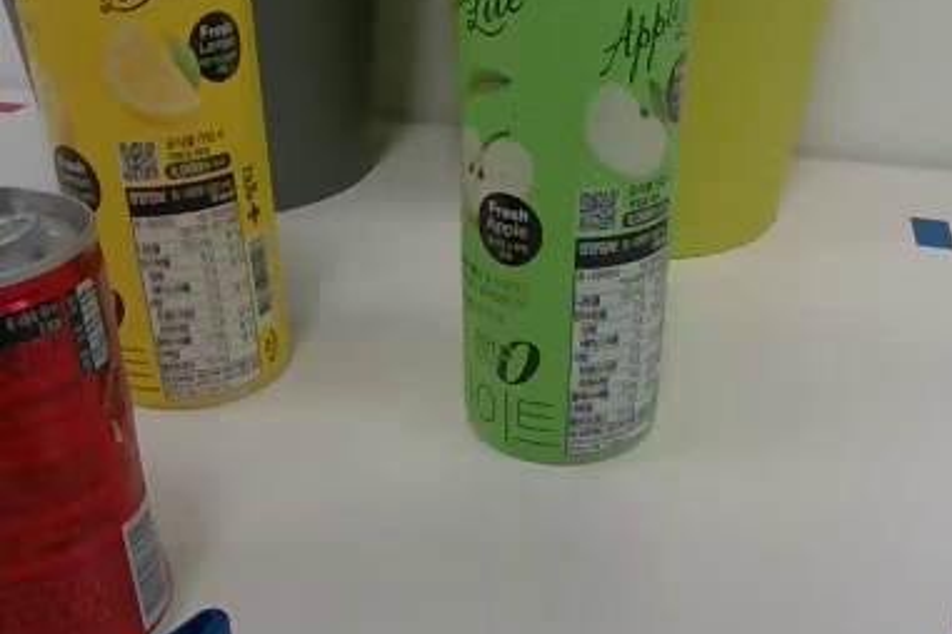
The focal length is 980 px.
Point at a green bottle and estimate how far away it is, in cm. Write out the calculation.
Pixel: (570, 98)
Edges: (458, 74), (683, 74)
Span in the image = 683 − 458 = 225 px
Actual span ≈ 6.0 cm
Distance = focal length × actual span / span in the image = 980 × 6.0 / 225 = 26.1 cm
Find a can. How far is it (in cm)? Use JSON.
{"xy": [71, 443], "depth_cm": 20.0}
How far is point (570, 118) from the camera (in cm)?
24.9
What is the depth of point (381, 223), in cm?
46.9
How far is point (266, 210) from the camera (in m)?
0.316
